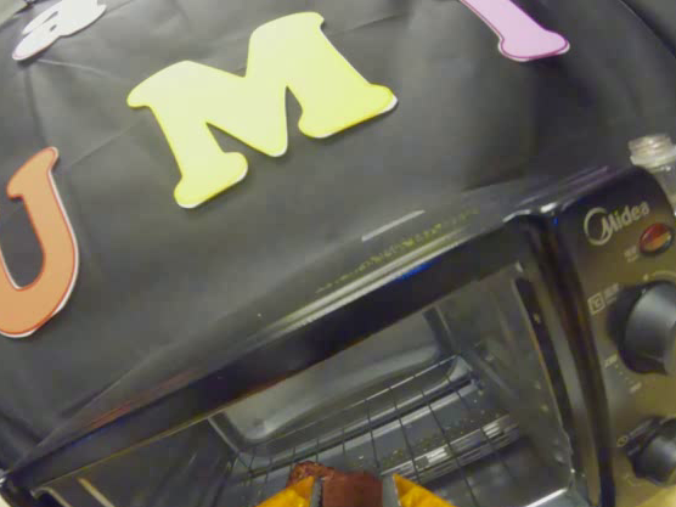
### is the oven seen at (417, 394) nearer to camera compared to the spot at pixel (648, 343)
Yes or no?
No

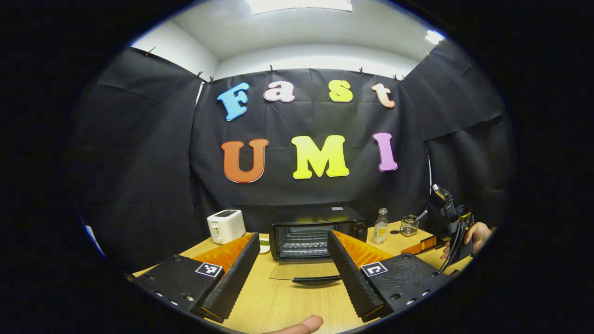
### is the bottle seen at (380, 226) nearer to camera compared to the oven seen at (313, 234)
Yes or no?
Yes

